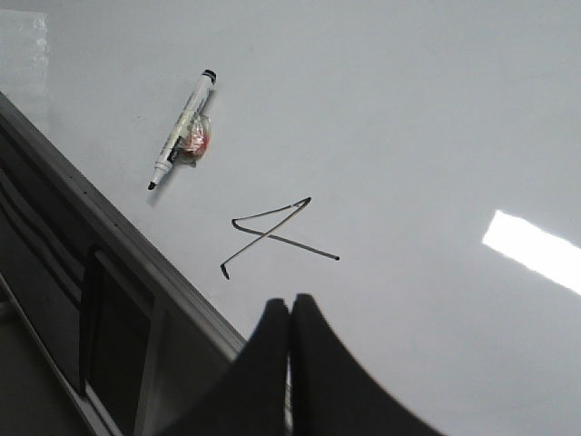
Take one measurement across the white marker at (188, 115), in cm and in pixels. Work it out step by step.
Physical span: about 13.8 cm
Edges: (151, 189), (211, 71)
Span in pixels = sqrt((211 - 151)^2 + (189 - 71)^2) = 132 px
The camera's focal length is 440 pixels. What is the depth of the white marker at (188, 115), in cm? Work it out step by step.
Depth = focal length * physical span / span in pixels = 440 * 13.8 / 132 = 46.0 cm
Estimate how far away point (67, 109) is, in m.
0.53
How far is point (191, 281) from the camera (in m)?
0.37
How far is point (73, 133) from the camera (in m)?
0.51
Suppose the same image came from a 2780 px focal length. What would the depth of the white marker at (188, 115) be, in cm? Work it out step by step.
Depth = focal length * physical span / span in pixels = 2780 * 13.8 / 132 = 290.6 cm
